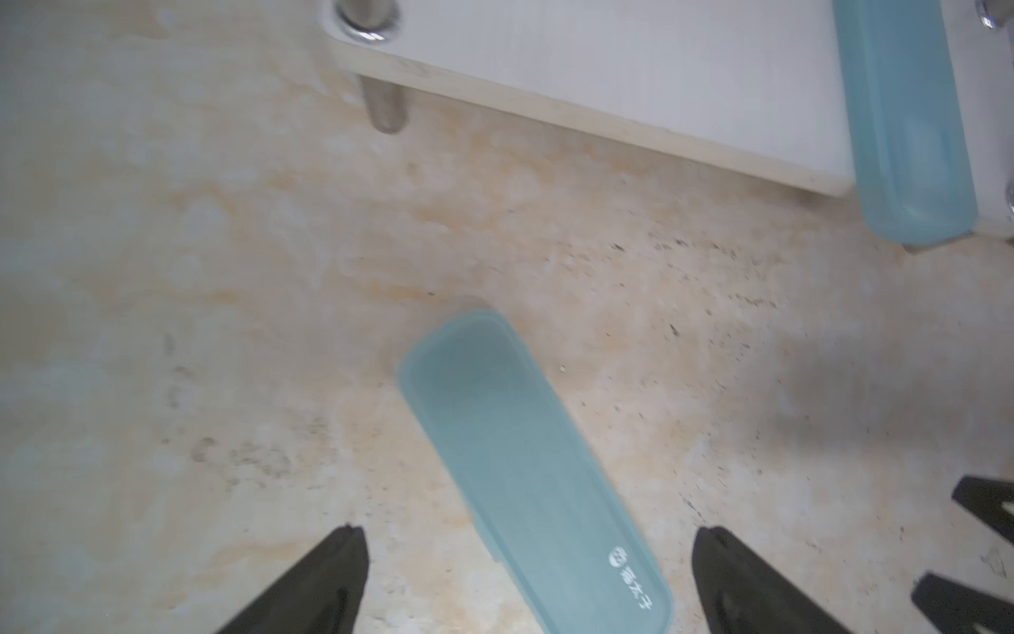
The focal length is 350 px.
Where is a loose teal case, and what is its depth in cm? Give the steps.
Location: (526, 466)
Opposite edges: (475, 526), (593, 456)
Size in the image = √((593 − 475)² + (526 − 456)²) = 137 px
Actual size ≈ 8.2 cm
Distance = focal length × actual size / size in the image = 350 × 8.2 / 137 = 20.9 cm
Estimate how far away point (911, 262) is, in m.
0.322
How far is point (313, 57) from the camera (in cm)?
22.5
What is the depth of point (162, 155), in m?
0.198
